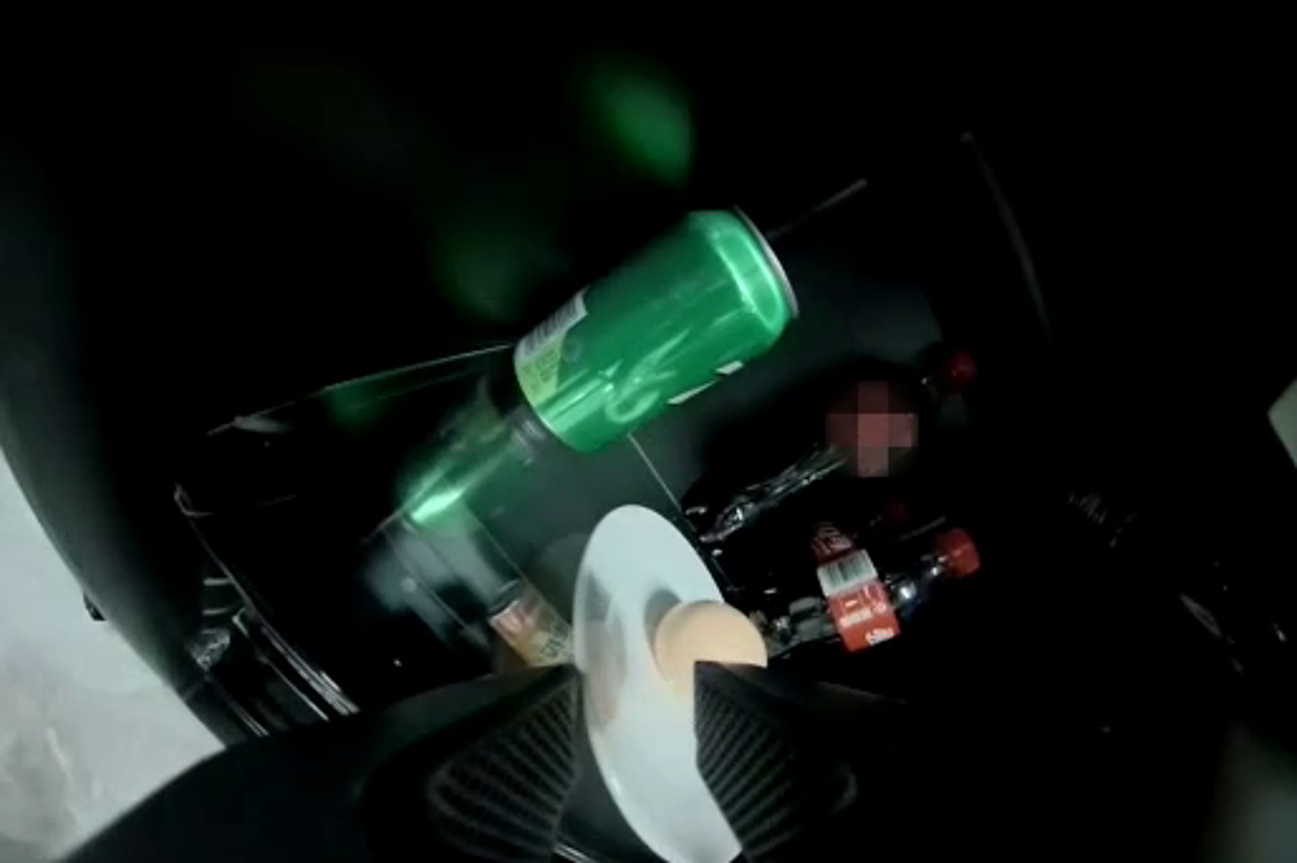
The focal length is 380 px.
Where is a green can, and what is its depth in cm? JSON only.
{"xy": [695, 304], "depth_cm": 12.7}
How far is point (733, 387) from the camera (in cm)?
26.8
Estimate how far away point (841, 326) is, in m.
0.250
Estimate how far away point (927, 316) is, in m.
0.236
